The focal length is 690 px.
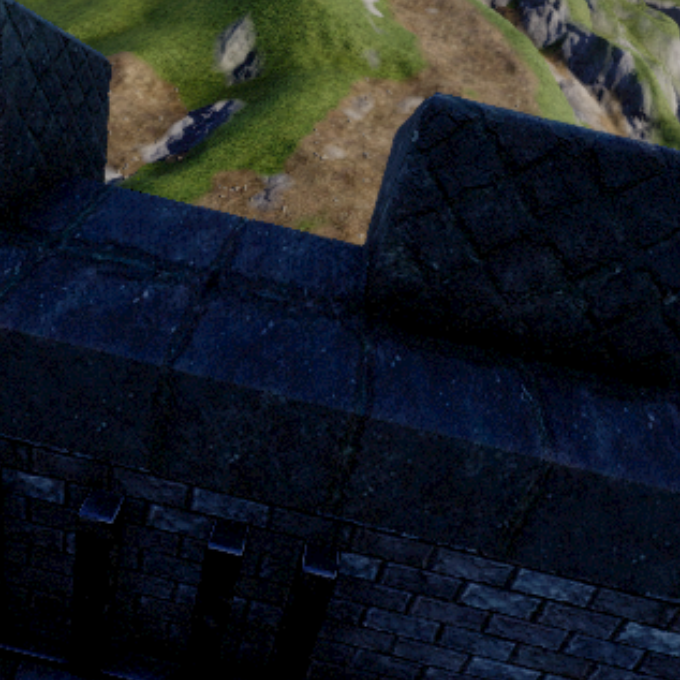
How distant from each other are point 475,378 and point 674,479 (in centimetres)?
77

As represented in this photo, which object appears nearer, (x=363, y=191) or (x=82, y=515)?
(x=82, y=515)

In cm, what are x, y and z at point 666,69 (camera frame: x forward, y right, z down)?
(5466, 2645, -2223)

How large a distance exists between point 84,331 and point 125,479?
2.18 feet

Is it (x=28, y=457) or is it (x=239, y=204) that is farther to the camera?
(x=239, y=204)

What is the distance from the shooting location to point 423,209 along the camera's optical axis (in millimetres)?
2683

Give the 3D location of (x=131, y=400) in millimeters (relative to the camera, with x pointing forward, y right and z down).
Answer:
(2547, -773, 207)

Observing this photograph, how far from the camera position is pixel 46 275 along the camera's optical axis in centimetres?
269

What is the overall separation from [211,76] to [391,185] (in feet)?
113

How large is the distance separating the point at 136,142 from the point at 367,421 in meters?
30.7

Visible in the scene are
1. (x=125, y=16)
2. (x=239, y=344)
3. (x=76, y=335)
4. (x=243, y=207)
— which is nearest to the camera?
(x=76, y=335)

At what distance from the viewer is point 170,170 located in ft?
90.9

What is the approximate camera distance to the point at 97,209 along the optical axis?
321cm

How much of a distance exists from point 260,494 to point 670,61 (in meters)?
65.3

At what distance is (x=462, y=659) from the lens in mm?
3214

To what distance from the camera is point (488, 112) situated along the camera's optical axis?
2.46 m

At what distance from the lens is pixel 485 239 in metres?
2.73

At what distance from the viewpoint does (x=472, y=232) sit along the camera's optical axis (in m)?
2.72

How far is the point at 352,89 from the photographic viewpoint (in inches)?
1271

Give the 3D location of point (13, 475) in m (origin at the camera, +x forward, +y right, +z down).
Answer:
(2.84, -1.34, 0.53)

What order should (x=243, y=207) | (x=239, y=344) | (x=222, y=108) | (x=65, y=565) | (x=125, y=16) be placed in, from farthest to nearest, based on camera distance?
1. (x=125, y=16)
2. (x=222, y=108)
3. (x=243, y=207)
4. (x=65, y=565)
5. (x=239, y=344)

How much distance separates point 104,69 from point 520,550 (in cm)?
310
